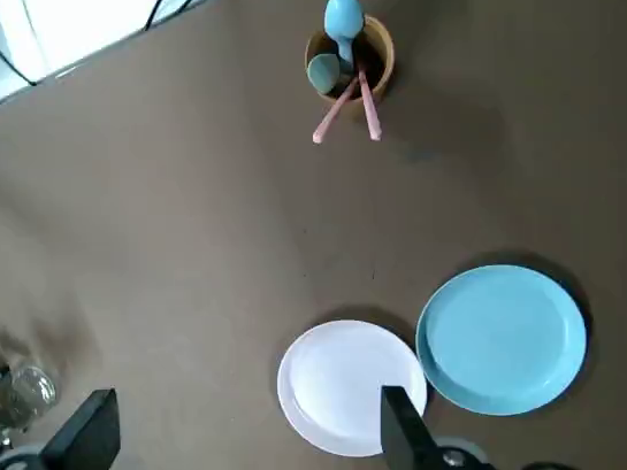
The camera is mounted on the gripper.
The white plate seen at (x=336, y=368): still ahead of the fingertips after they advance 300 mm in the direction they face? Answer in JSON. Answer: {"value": true}
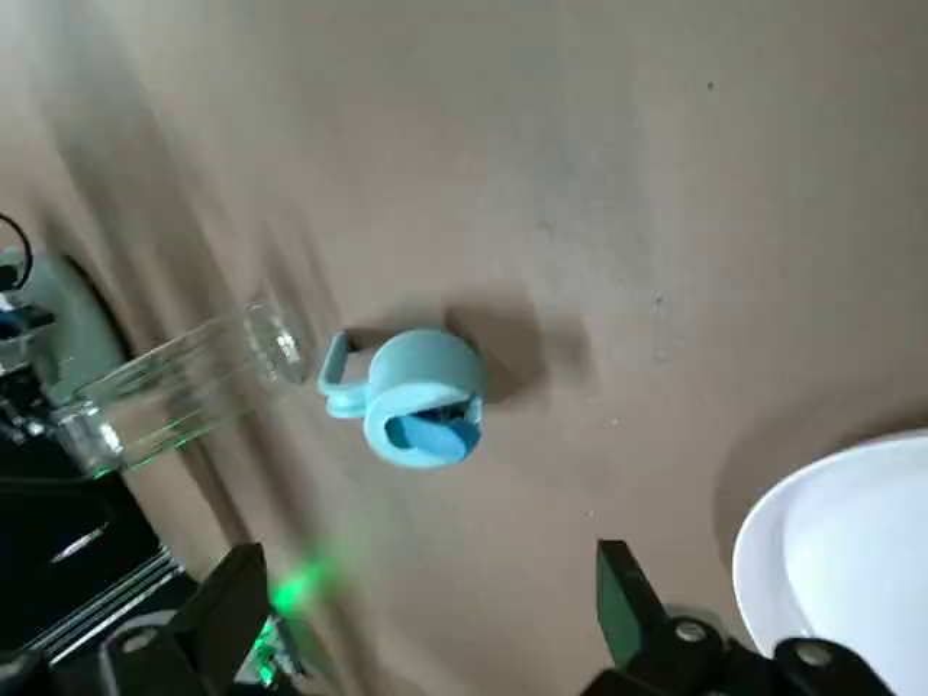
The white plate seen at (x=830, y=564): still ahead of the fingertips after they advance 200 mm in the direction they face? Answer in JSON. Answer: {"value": false}
